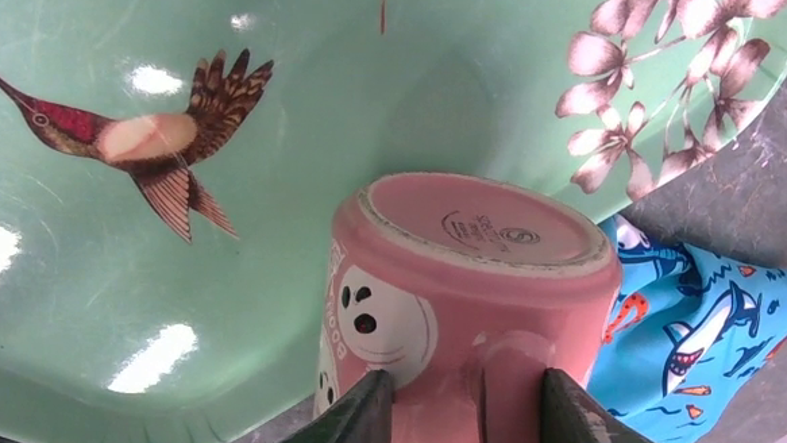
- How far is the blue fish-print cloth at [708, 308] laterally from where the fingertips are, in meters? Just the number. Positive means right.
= +0.118
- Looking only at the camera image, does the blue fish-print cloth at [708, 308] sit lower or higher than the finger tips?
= higher
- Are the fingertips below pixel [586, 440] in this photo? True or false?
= false
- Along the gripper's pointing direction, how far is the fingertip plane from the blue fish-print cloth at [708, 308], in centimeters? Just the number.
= 9.8
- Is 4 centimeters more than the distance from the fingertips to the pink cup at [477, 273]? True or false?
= true
